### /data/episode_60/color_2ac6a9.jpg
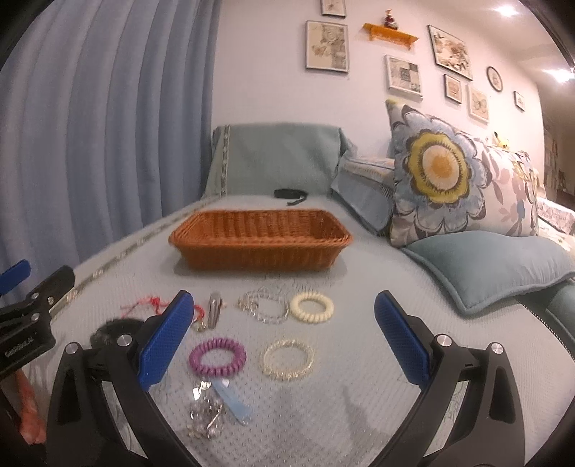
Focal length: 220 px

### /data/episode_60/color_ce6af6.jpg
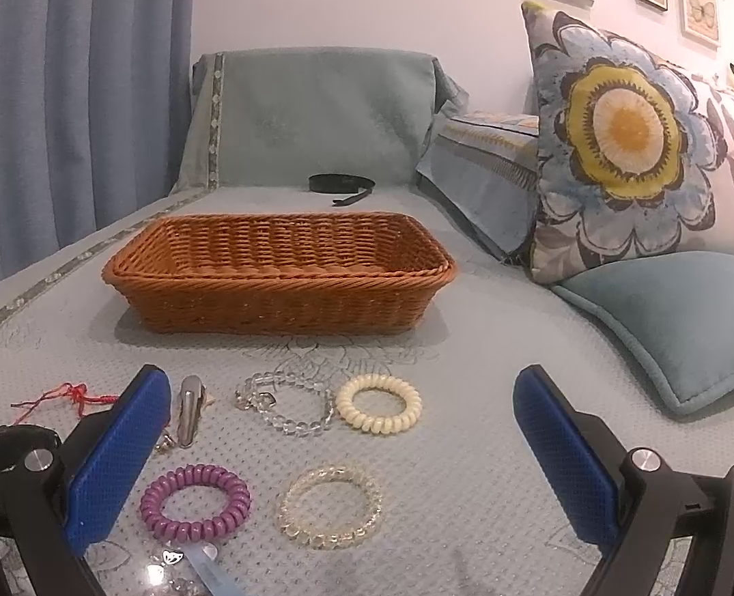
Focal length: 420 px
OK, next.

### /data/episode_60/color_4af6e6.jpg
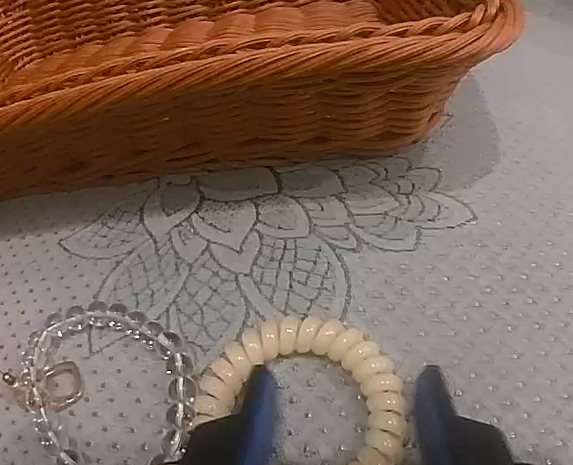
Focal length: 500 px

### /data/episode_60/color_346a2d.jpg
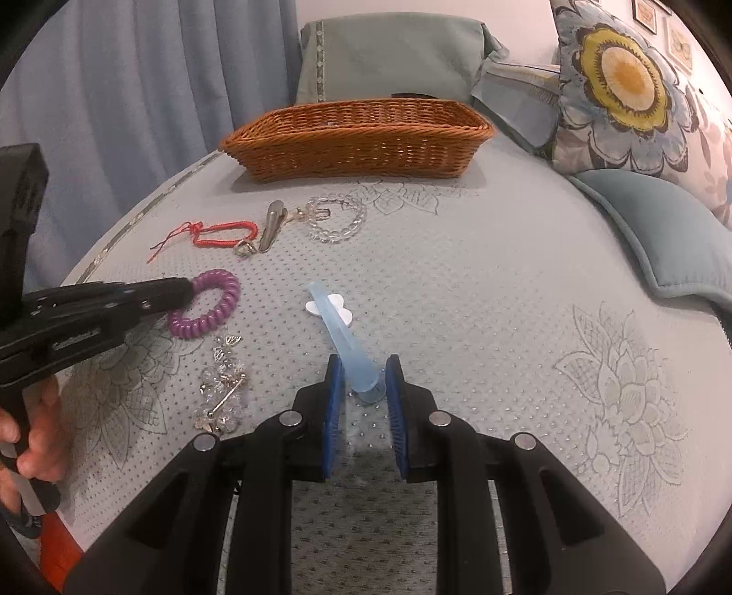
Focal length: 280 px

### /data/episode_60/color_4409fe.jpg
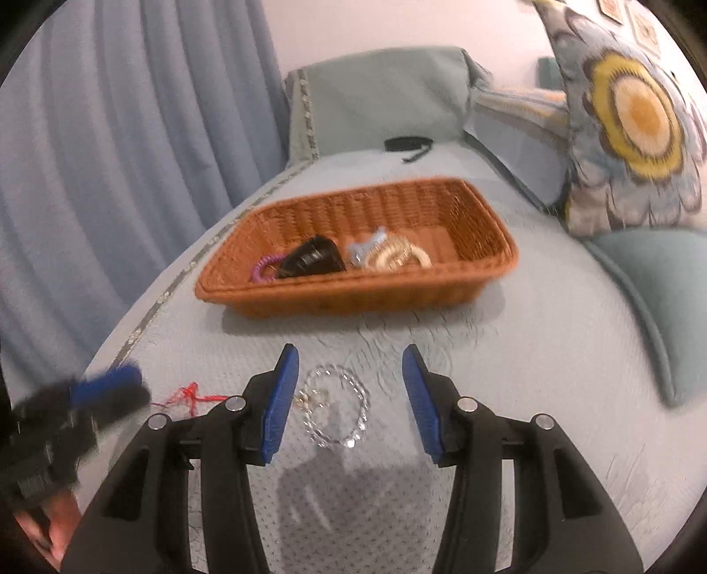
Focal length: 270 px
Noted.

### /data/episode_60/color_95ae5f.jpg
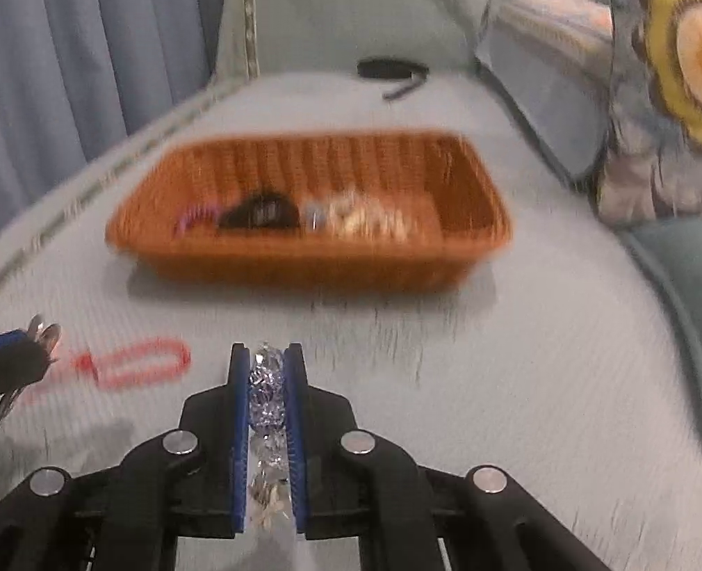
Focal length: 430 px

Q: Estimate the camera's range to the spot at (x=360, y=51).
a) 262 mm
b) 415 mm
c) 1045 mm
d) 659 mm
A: c
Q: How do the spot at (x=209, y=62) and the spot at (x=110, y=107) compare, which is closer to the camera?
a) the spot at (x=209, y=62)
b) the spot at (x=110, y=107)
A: b
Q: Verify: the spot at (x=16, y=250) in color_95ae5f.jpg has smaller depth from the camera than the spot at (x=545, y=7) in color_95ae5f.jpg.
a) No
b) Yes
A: b
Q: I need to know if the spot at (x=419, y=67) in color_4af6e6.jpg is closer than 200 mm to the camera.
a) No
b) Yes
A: b
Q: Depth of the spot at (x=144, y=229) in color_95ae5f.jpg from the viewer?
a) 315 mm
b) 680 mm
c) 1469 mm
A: a
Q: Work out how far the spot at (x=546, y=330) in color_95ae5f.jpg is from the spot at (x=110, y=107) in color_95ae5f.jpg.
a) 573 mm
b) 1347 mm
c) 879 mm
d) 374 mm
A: c
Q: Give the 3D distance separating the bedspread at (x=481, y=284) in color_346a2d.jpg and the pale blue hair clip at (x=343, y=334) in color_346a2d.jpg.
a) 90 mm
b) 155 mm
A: a
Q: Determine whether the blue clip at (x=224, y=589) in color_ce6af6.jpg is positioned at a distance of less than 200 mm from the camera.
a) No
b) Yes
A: b
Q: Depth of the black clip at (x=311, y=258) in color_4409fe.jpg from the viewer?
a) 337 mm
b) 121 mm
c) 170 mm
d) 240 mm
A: d
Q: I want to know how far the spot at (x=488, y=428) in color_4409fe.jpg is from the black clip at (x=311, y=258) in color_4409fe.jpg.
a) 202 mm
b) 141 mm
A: a
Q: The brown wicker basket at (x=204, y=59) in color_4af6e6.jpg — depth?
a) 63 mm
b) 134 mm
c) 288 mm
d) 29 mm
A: b
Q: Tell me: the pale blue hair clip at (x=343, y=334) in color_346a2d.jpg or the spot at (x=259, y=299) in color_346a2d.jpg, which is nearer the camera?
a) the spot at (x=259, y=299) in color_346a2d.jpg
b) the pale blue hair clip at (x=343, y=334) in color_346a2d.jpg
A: b
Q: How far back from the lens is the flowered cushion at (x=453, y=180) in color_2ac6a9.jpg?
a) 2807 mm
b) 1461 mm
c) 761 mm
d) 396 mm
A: d
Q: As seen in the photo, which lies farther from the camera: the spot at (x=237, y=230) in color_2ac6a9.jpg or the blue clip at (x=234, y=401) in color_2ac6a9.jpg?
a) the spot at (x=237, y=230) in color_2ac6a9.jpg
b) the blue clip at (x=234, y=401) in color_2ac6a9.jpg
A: a
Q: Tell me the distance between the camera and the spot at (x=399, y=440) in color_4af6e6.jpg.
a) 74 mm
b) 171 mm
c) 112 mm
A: c
